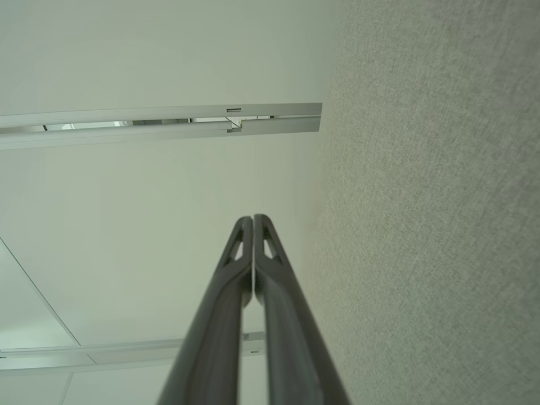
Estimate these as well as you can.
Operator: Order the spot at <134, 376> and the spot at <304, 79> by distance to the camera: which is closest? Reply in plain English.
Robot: Depth-wise, of the spot at <134, 376> and the spot at <304, 79>, the nearer is the spot at <304, 79>.
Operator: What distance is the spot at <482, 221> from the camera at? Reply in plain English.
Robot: The spot at <482, 221> lies at roughly 153 millimetres from the camera.
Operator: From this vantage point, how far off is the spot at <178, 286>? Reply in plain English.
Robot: The spot at <178, 286> sits 1004 millimetres from the camera.
